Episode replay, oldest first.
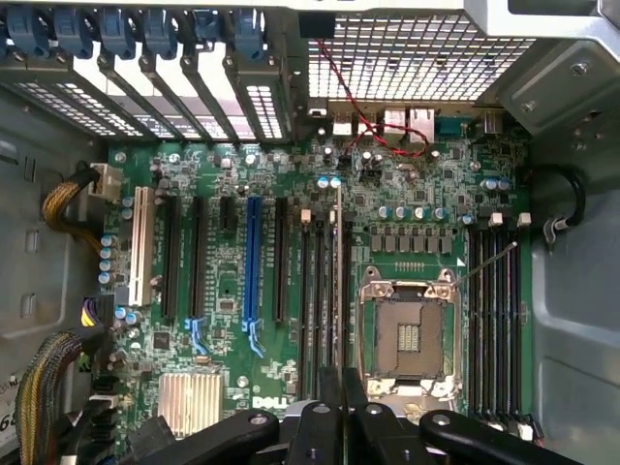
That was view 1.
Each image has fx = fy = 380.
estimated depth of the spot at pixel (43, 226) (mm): 236
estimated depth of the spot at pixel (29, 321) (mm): 227
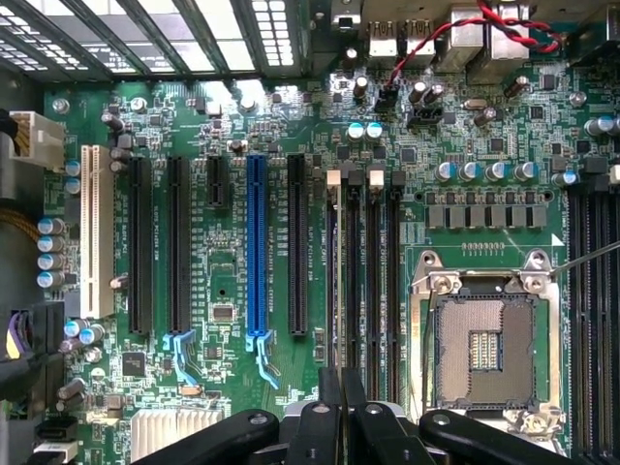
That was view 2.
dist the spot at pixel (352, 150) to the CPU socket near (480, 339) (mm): 118
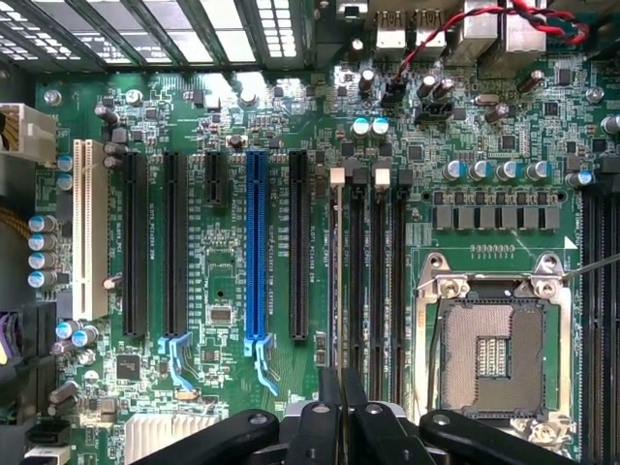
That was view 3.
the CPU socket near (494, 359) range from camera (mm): 188
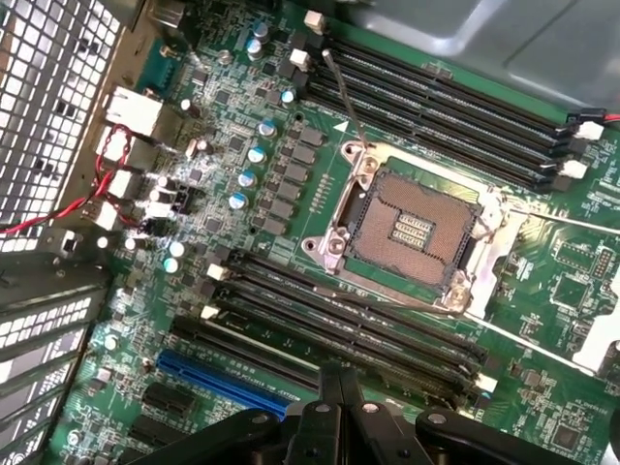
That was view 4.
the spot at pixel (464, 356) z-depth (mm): 202
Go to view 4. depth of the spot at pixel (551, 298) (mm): 205
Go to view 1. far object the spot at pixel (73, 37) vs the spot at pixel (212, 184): spot at pixel (212, 184)
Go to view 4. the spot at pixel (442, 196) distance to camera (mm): 204
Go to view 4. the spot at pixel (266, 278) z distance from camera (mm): 210
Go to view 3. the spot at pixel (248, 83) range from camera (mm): 192
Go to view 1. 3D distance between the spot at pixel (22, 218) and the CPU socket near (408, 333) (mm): 261
